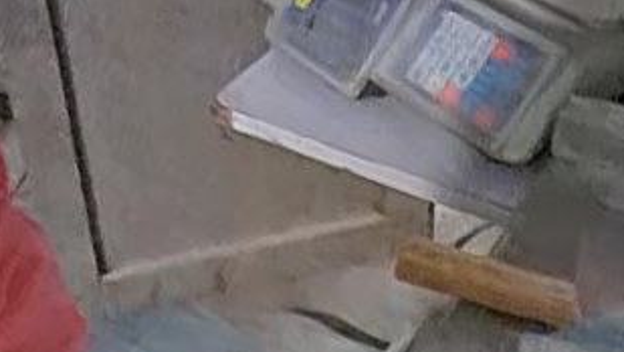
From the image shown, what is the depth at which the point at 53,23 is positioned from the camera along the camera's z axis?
142.3cm

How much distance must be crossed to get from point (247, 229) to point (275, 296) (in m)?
0.189

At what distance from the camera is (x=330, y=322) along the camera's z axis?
1794mm

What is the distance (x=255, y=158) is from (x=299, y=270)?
0.770 feet

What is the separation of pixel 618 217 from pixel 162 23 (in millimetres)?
796

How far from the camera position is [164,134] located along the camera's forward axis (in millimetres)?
1561

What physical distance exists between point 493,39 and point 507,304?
0.250m

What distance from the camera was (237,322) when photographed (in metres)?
1.820

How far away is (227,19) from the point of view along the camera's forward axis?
1446mm

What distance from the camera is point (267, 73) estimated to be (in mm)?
1005

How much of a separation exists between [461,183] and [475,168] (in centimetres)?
1.6

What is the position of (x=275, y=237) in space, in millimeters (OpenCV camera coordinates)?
(-52, 89, 1703)

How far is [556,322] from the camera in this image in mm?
706

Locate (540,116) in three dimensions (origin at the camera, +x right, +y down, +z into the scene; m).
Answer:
(0.170, -0.044, 0.861)

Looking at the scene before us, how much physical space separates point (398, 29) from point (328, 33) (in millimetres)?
76

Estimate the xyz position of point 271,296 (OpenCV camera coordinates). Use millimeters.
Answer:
(-61, 184, 1811)

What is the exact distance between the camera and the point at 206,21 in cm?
145.2

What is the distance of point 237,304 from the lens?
1.814 metres
